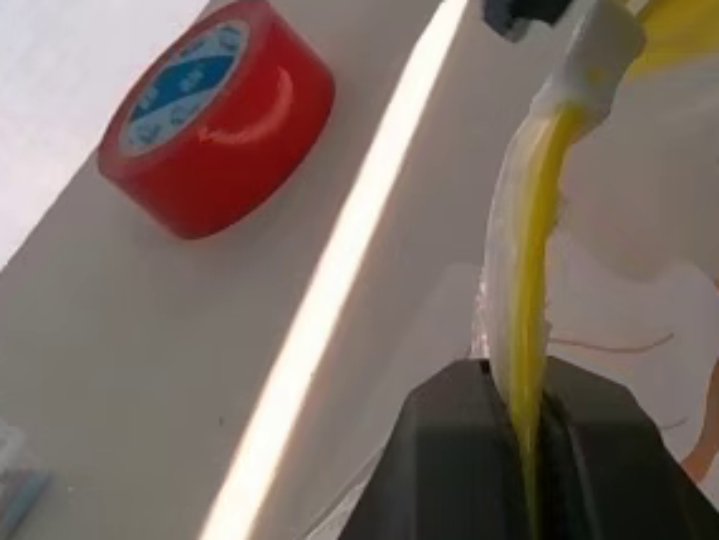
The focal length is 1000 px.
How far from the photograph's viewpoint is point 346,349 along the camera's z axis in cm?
34.5

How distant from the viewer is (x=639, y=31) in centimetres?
9.1

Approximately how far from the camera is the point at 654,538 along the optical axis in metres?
0.065

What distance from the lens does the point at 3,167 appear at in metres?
0.815

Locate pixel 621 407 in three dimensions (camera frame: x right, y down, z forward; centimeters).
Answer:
(2.0, 1.1, 7.6)

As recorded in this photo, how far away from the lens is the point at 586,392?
79 millimetres

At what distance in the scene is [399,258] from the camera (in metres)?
0.358

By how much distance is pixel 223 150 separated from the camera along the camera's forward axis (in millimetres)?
443

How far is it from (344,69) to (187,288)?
0.130 metres

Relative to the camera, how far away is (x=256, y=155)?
1.466ft

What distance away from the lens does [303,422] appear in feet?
1.104

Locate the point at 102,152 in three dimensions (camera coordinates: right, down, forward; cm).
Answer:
(-12.3, -5.6, 48.9)

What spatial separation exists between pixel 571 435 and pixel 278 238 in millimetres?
356

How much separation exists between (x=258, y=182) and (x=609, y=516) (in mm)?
393

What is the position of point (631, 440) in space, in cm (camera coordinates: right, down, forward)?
(2.0, 1.3, 7.2)

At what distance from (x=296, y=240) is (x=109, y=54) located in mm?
491
